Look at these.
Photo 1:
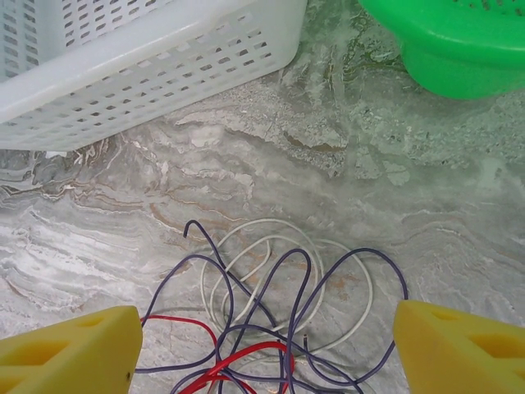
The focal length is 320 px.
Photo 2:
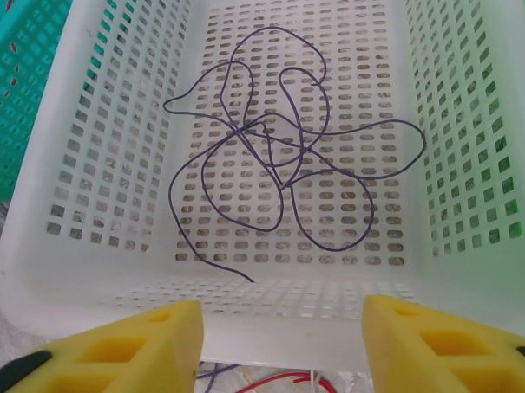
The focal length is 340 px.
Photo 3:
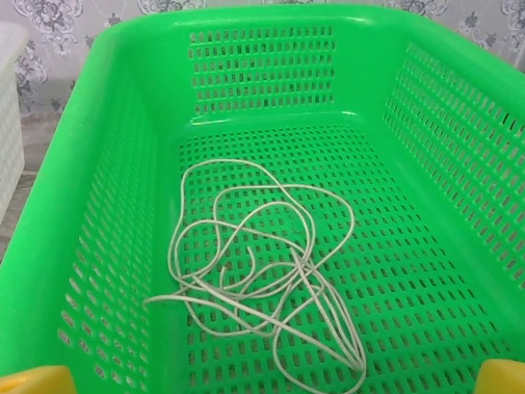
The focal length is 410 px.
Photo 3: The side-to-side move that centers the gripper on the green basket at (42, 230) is 83mm to the left.
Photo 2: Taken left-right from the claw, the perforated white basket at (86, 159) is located 122mm to the left.
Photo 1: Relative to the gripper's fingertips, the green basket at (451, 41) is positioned 54mm to the right, 74mm up and 34mm forward.
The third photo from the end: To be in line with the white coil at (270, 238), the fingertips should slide 4mm to the right.
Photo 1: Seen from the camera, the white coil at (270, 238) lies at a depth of 194mm.
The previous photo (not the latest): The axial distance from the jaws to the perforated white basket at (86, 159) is 132mm.
